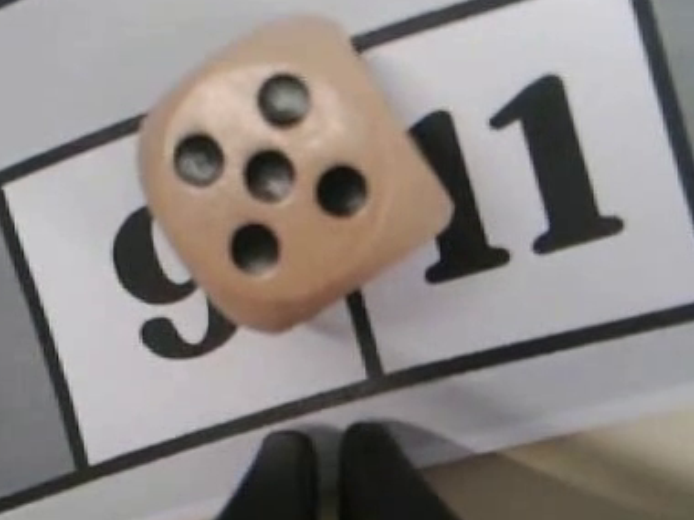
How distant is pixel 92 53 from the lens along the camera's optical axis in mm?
128

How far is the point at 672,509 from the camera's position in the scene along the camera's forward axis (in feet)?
0.403

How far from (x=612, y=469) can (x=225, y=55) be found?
75 millimetres

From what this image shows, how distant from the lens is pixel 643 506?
0.405 ft

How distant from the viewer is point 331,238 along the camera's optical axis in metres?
0.097

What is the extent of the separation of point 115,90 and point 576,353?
74 millimetres

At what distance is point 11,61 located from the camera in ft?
0.425

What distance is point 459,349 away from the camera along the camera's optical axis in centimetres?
12.5

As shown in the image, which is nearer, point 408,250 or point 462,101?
point 408,250

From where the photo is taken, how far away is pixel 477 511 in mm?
126

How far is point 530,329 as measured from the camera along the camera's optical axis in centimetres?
12.3

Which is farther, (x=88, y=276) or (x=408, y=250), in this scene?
(x=88, y=276)

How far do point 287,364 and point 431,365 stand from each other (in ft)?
0.067

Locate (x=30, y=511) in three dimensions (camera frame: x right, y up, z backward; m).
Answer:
(-0.048, -0.038, -0.133)

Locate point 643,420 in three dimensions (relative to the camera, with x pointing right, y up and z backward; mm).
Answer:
(39, -21, -123)

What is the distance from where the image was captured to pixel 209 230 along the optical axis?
9.8 centimetres

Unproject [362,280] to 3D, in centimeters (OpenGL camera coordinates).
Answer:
(0.2, -0.2, -9.9)

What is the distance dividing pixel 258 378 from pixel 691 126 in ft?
0.218

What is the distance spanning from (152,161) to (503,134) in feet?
0.159

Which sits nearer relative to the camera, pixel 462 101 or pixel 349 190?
pixel 349 190

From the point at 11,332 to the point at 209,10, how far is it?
0.183 ft
